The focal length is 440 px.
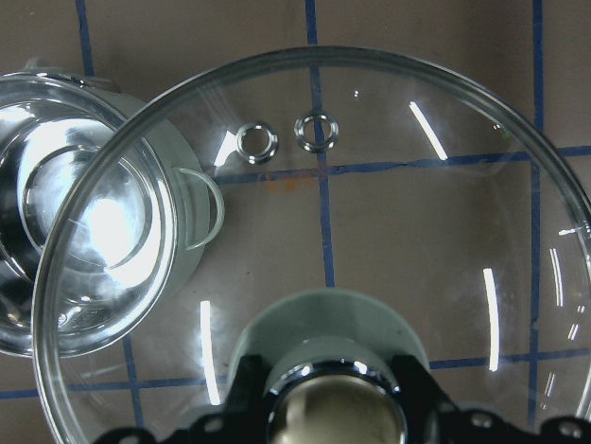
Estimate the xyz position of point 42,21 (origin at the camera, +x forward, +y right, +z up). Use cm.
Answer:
(46.1, -26.9, 21.3)

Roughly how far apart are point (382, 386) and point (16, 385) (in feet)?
1.860

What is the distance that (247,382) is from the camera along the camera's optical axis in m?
0.134

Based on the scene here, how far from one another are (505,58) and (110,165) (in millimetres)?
431

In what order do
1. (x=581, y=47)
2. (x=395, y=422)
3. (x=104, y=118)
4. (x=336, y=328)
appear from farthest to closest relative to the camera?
(x=581, y=47) → (x=104, y=118) → (x=336, y=328) → (x=395, y=422)

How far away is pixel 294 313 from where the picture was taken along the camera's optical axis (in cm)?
15.1

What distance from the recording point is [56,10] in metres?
0.459

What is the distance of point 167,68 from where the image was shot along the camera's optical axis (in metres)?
0.466

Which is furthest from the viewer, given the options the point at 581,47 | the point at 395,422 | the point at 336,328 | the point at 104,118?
the point at 581,47

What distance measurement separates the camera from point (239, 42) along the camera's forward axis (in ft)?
1.510

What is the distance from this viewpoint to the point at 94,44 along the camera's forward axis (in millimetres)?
464

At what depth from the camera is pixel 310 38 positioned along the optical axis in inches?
18.02

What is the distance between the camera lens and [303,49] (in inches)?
7.01

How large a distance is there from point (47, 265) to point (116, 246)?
0.281m

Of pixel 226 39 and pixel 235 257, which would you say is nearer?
pixel 226 39

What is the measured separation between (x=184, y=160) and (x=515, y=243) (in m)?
0.369

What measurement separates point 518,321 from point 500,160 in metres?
0.188

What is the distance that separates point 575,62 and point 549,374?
0.351 metres

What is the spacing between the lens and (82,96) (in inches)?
14.06

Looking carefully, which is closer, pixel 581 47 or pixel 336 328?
pixel 336 328

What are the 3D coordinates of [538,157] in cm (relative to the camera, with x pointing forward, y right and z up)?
(18.1, 10.2, 2.7)

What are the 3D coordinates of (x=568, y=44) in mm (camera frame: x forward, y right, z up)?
(452, 287, 186)

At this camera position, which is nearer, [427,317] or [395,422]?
[395,422]
